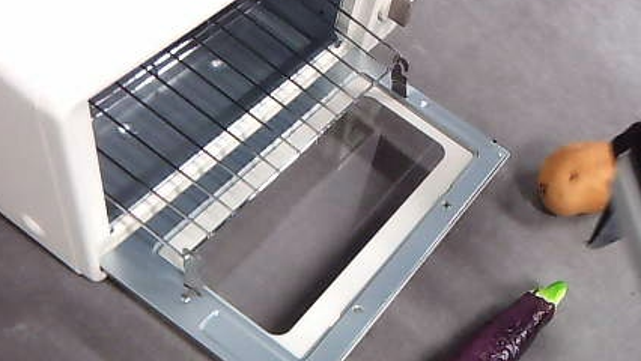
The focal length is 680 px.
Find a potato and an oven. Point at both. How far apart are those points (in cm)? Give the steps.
Potato: at (575, 176), depth ≈ 57.7 cm
Oven: at (47, 41), depth ≈ 31.1 cm
Offset across the image ≈ 31.3 cm
Depth offset = 57.7 − 31.1 = 26.6 cm
Straight-line distance = √(offset across the image² + depth offset²) = √(31.3² + 26.6²) = 41.1 cm
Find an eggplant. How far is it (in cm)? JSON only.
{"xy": [492, 358], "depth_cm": 49.2}
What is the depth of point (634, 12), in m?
0.785
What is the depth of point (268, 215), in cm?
53.8
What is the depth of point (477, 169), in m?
0.553
